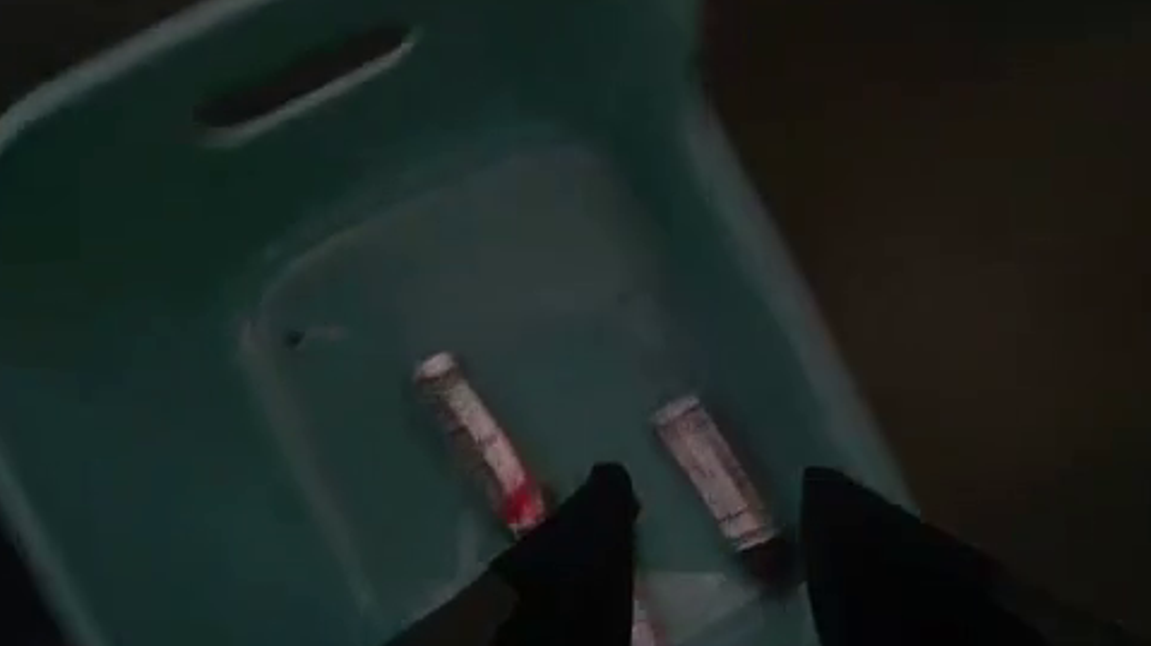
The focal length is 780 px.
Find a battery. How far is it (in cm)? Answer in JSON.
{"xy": [693, 440], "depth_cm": 14.9}
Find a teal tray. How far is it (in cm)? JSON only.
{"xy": [207, 255], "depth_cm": 12.9}
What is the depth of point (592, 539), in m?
0.08
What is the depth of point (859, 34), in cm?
16.5
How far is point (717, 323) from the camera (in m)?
0.15
